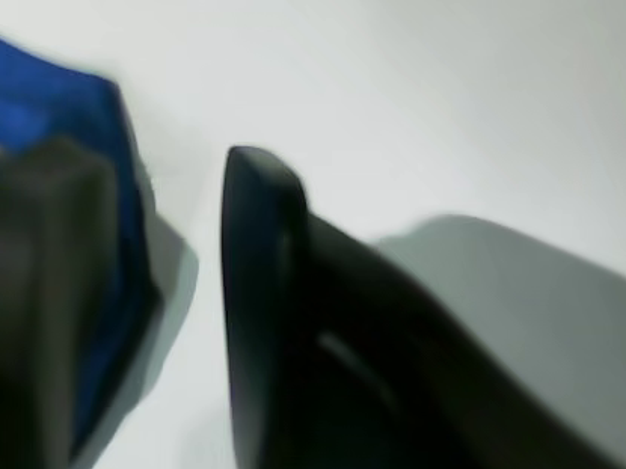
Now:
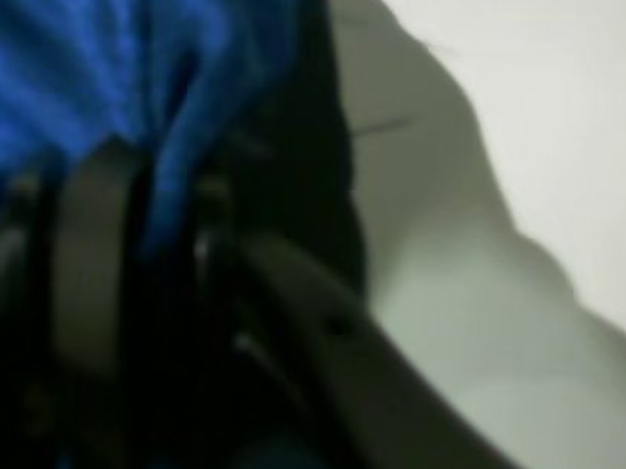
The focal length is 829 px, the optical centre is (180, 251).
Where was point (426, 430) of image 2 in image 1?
on the gripper
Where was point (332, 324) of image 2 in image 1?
on the gripper
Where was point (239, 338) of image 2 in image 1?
on the gripper
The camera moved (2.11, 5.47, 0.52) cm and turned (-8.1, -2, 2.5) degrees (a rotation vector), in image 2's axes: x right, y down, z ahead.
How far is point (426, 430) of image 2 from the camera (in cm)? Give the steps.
In image 1: it moves with the camera, so can't triangulate
Depth by eye ≈ 7.0 cm
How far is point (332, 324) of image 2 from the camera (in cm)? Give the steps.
In image 1: it moves with the camera, so can't triangulate
Depth by eye ≈ 8.6 cm
